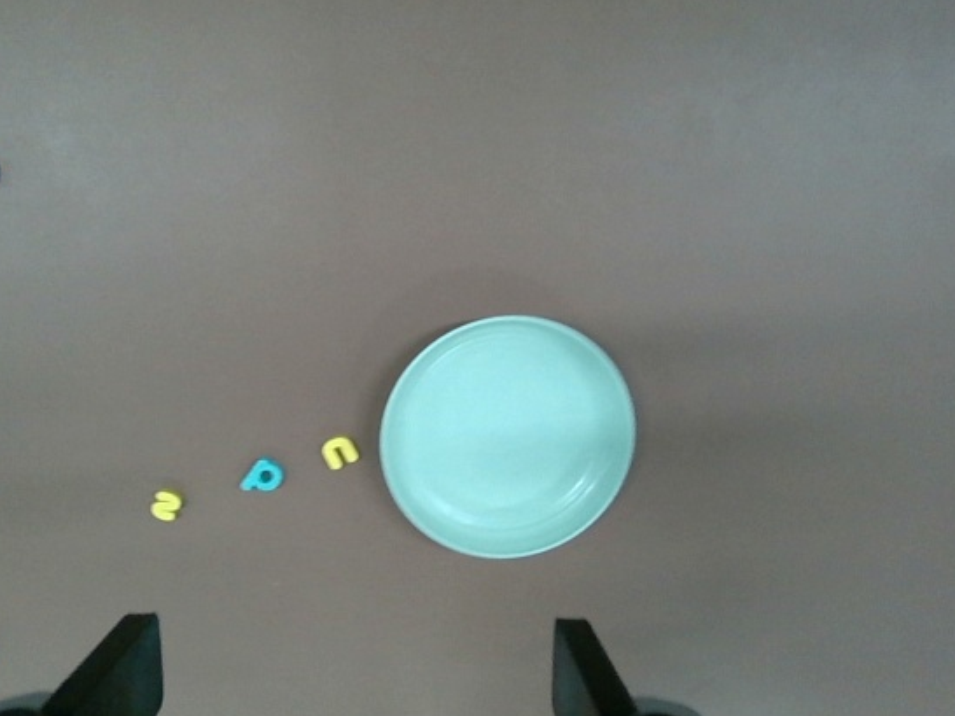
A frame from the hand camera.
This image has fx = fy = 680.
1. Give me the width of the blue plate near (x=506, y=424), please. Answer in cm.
Around 19.9 cm, I'd say.
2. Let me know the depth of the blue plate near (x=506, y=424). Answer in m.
About 0.546 m from the camera.
